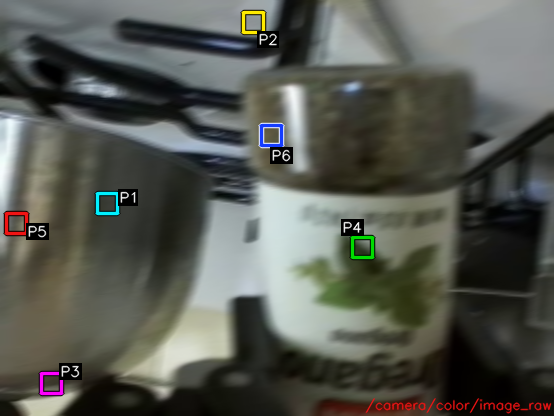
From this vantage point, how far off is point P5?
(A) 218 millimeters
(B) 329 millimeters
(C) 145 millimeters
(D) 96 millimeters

(B)

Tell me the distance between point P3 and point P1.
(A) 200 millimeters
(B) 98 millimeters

(B)

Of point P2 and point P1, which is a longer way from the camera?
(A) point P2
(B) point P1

(B)

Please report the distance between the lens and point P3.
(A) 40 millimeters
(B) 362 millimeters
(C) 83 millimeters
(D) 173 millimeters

(B)

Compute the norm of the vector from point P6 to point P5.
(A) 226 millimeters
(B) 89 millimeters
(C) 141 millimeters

(A)

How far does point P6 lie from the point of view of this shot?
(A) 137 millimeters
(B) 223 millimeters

(A)

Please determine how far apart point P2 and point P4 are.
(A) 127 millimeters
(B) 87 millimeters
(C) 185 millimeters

(C)

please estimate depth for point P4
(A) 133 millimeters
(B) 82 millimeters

(A)

